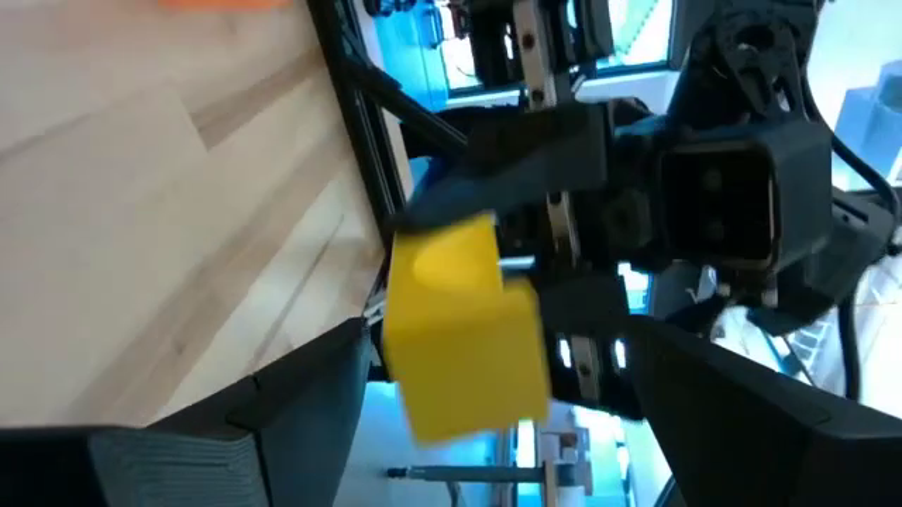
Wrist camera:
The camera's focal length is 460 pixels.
width of the yellow block in scene:
1.2 inches
the yellow block depth:
3.3 inches
